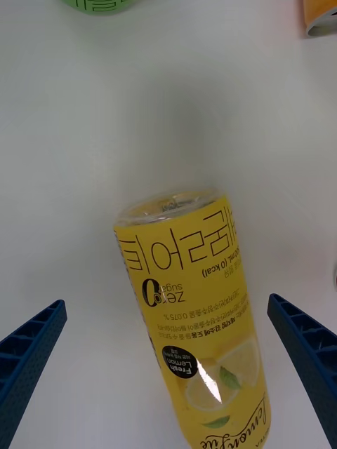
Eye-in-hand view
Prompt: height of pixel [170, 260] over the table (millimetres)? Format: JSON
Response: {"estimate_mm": 62}

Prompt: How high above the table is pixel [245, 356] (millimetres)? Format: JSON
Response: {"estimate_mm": 60}

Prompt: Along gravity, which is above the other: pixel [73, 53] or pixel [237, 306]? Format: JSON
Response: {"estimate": "pixel [237, 306]"}

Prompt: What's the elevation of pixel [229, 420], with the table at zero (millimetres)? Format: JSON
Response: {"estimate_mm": 63}

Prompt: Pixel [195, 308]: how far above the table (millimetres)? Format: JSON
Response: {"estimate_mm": 63}

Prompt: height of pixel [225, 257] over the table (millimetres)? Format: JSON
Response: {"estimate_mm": 60}

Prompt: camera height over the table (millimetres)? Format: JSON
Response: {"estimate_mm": 175}

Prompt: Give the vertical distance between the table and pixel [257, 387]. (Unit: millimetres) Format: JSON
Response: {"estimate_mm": 58}

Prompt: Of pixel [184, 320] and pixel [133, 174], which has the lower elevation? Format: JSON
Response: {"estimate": "pixel [133, 174]"}

